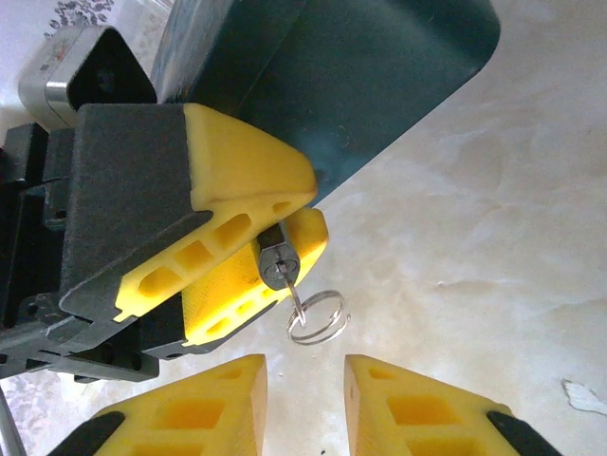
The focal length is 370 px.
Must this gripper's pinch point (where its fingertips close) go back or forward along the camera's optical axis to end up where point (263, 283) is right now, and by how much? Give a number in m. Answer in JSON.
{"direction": "forward", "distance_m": 0.028}

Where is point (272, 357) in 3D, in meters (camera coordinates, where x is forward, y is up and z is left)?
(0.194, -0.065, 0.016)

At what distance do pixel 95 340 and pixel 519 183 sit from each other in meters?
0.150

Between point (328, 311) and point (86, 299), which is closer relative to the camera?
point (86, 299)

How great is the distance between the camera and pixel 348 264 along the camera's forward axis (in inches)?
7.08

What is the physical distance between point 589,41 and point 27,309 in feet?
0.665

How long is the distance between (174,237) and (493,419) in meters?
0.073

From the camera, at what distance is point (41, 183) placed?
0.107 meters

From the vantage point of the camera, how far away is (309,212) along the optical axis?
128 mm

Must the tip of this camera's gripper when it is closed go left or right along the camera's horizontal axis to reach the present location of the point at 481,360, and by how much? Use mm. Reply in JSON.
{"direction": "right", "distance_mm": 61}

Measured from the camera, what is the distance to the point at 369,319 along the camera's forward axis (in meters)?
0.163

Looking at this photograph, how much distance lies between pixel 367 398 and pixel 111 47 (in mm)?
160

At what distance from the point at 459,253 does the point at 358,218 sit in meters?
0.054

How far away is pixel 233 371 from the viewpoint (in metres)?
0.080

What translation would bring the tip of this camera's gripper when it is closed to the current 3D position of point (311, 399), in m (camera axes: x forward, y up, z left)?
(0.077, -0.041, -0.003)

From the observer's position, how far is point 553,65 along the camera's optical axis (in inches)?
5.63

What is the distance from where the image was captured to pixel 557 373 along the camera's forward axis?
0.114 metres

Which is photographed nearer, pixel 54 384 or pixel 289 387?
pixel 289 387

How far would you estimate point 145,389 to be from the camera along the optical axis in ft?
0.869

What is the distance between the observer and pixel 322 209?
0.664ft

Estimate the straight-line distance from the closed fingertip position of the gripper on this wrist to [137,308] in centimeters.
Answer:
4.6

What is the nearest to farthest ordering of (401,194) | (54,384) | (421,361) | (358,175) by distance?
(421,361) < (401,194) < (358,175) < (54,384)

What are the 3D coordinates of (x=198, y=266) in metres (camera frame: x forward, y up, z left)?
(0.095, -0.009, 0.027)

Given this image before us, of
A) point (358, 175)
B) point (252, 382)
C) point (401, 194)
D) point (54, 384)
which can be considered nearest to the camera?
point (252, 382)

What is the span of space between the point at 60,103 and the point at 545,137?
17.7cm

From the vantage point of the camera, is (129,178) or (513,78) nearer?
(129,178)

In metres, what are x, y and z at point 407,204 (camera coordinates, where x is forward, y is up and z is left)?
(0.168, 0.012, -0.047)
